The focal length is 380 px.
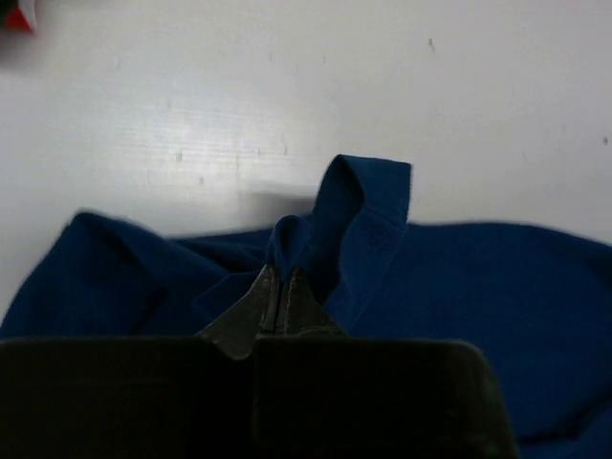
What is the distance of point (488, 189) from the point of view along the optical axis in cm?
30.3

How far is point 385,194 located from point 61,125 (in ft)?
0.594

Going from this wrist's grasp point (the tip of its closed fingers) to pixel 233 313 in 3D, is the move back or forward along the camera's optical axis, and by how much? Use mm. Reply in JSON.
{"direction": "back", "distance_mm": 54}

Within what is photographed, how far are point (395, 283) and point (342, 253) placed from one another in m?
0.139

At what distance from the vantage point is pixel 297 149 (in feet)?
0.822

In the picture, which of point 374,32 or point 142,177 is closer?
point 142,177

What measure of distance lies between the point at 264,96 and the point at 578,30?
0.948 ft

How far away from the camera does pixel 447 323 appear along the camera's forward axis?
29.4 centimetres

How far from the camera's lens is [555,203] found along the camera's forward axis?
32.8 centimetres

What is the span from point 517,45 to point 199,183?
279 millimetres

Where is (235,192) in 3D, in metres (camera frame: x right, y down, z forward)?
(-0.040, -0.026, 0.240)

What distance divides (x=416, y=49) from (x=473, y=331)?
22.3cm

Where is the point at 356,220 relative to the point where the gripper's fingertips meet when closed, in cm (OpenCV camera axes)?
(3.0, -2.2, 1.1)

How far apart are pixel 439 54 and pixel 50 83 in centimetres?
26.0

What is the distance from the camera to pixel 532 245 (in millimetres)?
316

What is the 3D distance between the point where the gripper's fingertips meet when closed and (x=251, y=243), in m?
0.091

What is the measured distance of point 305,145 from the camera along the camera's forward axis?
25.2cm

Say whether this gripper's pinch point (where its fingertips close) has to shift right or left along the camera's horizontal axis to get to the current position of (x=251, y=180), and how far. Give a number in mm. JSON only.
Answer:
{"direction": "left", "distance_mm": 25}

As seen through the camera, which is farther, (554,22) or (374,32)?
(554,22)

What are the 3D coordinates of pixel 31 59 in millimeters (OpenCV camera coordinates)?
(-145, -94, 201)

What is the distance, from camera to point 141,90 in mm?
219

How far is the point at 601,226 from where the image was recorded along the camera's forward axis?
34.9 centimetres

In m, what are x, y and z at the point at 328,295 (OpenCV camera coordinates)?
(0.012, 0.025, 0.147)

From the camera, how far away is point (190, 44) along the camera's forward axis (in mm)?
226

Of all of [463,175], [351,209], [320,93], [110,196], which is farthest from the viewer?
[463,175]

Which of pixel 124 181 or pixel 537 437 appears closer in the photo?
pixel 124 181

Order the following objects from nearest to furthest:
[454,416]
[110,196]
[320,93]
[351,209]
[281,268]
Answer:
[454,416], [281,268], [351,209], [110,196], [320,93]
